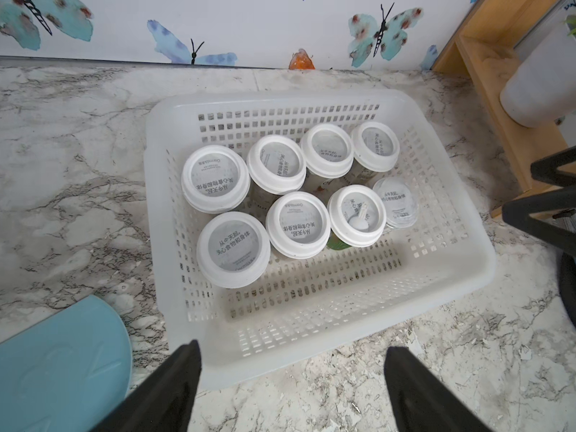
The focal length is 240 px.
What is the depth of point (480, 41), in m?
0.526
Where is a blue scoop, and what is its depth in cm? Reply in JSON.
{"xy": [49, 381], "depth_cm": 23.2}
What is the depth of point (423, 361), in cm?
32.6
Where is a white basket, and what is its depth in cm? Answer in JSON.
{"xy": [318, 302], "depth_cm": 31.4}
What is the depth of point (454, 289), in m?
0.253
